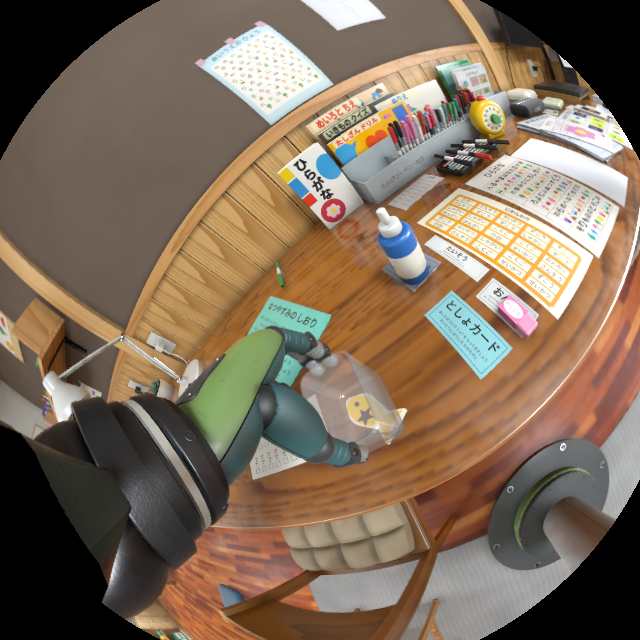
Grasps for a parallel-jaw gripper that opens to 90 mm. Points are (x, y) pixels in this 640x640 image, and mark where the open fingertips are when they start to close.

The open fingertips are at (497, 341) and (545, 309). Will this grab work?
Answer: Yes

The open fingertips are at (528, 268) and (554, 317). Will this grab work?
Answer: No

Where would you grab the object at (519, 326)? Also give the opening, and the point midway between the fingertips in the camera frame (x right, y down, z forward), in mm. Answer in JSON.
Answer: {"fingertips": [[504, 331], [528, 306]], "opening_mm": 45, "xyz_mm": [208, -1, 160]}

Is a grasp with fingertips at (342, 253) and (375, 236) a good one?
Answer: No

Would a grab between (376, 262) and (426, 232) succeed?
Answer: No

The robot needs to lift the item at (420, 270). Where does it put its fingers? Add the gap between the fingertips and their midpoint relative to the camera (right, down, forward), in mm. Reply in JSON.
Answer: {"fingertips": [[375, 243], [412, 221]], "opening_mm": 50, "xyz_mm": [83, -98, 219]}

